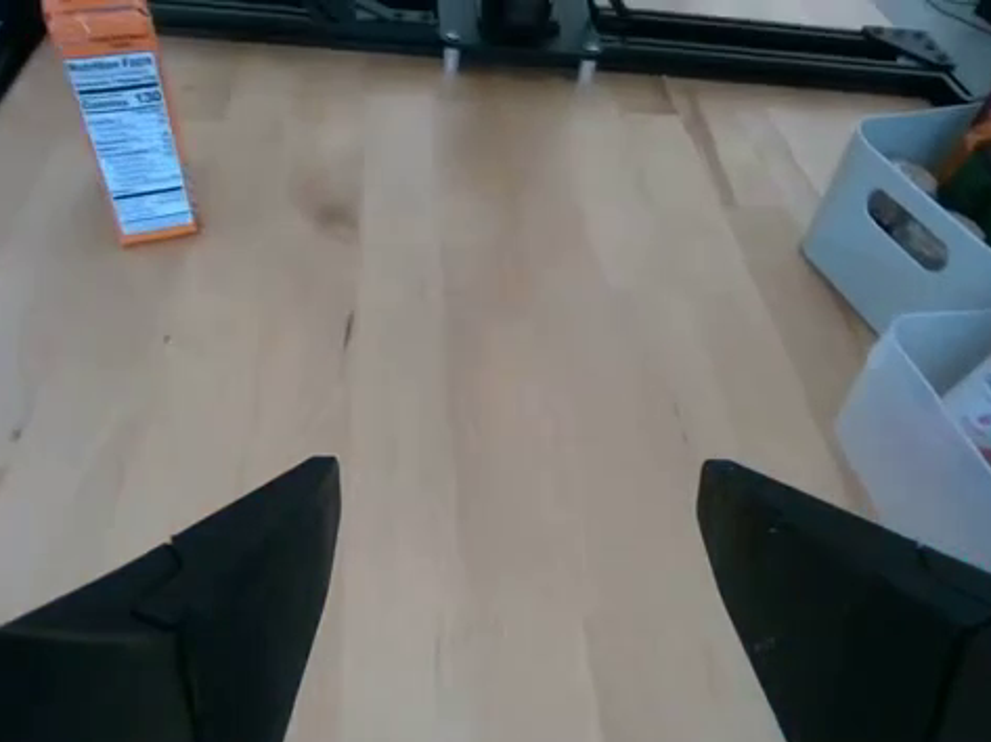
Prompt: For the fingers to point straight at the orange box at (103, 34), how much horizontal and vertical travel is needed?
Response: Roughly 162 millimetres left and 89 millimetres up.

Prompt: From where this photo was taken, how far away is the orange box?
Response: Maybe 284 millimetres.

